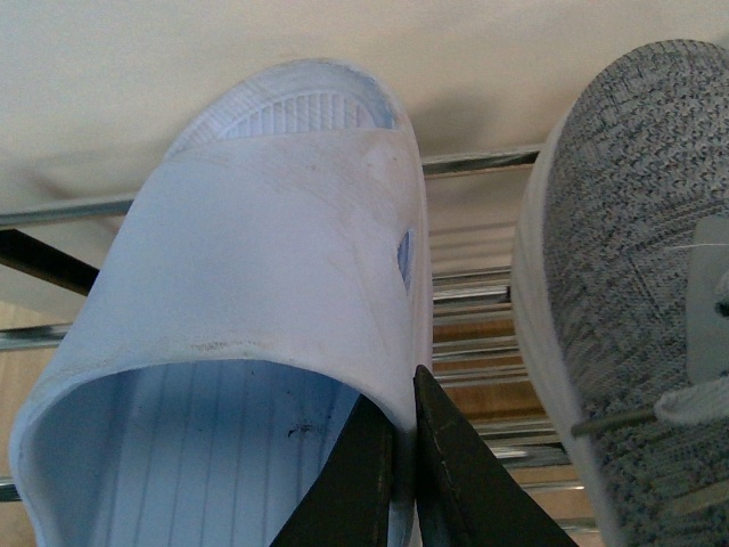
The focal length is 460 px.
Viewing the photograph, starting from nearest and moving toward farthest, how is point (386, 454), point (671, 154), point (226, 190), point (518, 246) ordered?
point (386, 454) → point (226, 190) → point (671, 154) → point (518, 246)

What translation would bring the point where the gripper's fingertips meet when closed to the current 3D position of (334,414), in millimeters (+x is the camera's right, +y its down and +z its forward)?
(-17, 17, 31)

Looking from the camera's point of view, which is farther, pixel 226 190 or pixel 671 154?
pixel 671 154

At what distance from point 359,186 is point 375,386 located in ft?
0.164

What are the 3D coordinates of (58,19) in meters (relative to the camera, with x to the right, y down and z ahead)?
(-0.113, -0.095, 0.165)

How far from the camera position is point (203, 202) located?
0.093 metres

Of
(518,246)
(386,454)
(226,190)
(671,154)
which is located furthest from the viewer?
(518,246)

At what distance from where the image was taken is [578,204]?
14.1 centimetres

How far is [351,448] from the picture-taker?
0.069 metres

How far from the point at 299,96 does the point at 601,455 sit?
15.0cm

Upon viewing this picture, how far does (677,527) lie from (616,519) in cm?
1.5

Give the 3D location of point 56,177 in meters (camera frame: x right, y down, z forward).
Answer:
(-0.179, -0.059, 0.260)

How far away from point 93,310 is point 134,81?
152mm

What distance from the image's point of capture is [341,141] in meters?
0.112

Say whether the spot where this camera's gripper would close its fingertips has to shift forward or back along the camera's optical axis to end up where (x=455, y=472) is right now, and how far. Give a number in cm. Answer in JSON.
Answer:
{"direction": "back", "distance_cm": 3.4}

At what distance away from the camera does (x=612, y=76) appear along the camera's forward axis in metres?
0.150

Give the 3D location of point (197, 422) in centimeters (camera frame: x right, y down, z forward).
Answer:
(-4.7, 4.0, 12.6)

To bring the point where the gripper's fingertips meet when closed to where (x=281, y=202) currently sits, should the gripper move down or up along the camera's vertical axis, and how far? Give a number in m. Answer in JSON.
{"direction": "up", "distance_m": 0.038}

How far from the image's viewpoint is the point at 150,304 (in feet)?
0.254

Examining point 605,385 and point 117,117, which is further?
point 117,117

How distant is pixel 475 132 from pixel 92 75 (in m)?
0.180

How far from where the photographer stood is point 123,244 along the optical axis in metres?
0.094

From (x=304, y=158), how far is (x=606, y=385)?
0.095m

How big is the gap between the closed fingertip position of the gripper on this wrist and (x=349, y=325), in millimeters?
29

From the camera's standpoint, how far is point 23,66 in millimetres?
185

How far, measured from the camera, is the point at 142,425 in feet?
0.388
